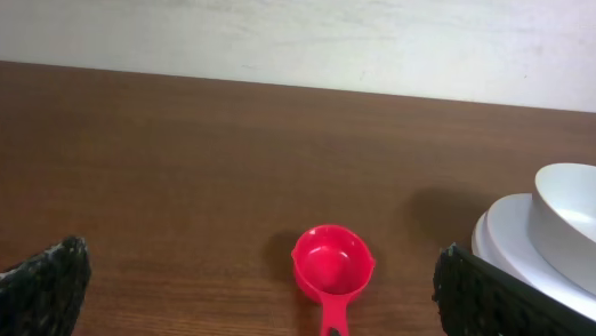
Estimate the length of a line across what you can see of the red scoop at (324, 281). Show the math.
True span ≈ 5.1 cm
Edge pixels: (296, 281), (368, 281)
Span in pixels = 368 - 296 = 72 px
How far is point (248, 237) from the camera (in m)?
0.322
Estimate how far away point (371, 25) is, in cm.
56.8
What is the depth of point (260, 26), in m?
0.576
